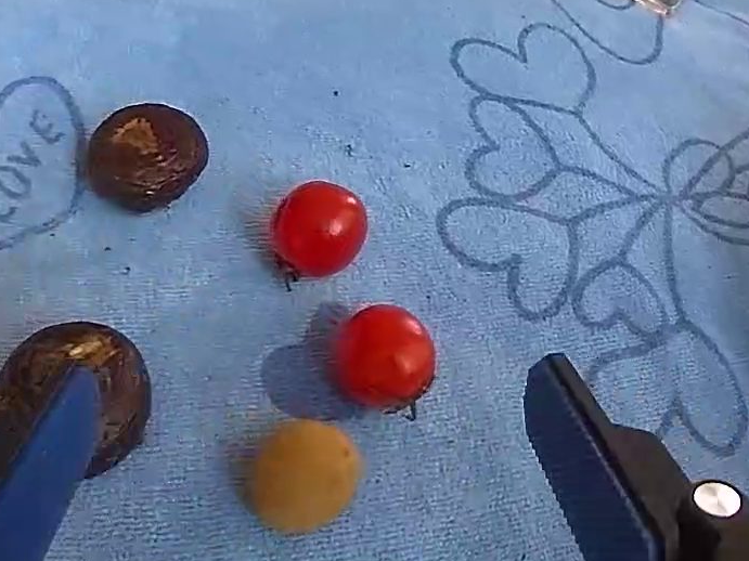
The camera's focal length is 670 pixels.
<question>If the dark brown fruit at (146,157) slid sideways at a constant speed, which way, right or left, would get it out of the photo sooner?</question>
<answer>Left</answer>
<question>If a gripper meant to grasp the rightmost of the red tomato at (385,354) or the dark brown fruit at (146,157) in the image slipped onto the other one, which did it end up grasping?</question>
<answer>The dark brown fruit</answer>
